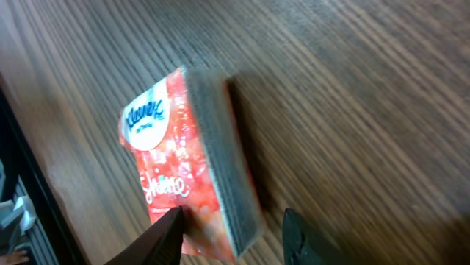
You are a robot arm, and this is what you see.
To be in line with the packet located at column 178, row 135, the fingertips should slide 2 cm left.
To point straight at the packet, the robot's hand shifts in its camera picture up.
